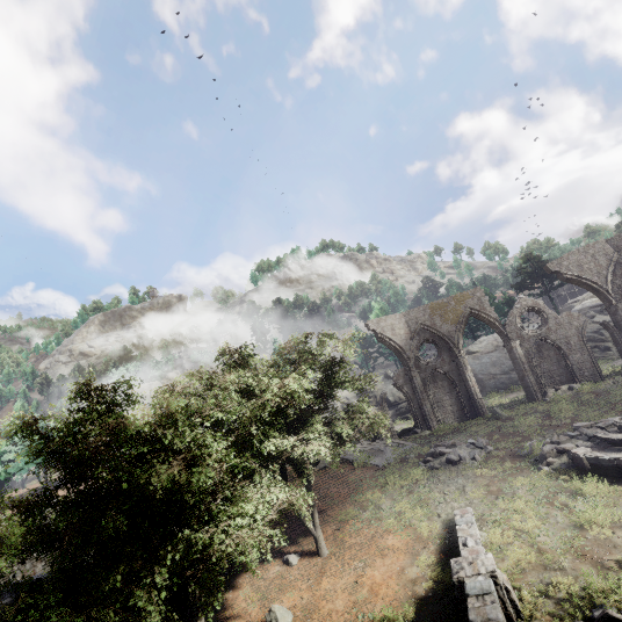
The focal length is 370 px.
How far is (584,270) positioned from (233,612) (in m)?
32.6

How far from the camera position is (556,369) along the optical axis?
29145mm

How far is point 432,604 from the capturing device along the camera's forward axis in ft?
40.0

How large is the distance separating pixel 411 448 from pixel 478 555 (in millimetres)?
14450

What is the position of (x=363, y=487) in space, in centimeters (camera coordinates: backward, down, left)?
(-2211, 1064, -310)

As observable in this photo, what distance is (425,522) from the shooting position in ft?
53.6

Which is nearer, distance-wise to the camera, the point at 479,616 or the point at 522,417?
the point at 479,616

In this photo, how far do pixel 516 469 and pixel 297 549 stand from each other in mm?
11717

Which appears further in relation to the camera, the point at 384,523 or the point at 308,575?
the point at 384,523

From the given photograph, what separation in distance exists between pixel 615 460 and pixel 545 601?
7.82 metres

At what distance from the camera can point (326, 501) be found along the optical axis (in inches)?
842

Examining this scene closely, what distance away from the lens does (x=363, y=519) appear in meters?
18.5

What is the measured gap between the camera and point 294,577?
15.4 m

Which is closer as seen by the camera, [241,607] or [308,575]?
[241,607]

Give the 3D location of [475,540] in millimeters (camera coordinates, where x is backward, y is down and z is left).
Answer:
(-13250, 8157, -5779)

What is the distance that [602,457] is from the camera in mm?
16250

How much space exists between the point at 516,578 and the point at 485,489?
603 centimetres

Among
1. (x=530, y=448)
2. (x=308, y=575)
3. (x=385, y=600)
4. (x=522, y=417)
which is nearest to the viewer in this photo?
(x=385, y=600)

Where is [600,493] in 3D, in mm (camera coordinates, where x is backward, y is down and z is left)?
(-15091, 7280, -11406)

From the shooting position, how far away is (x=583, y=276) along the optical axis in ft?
98.1

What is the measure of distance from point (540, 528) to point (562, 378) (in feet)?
59.8

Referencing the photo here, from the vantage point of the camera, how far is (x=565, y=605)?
1081cm

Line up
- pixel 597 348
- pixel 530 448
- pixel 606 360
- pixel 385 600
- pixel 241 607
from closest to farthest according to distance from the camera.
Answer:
pixel 385 600
pixel 241 607
pixel 530 448
pixel 606 360
pixel 597 348
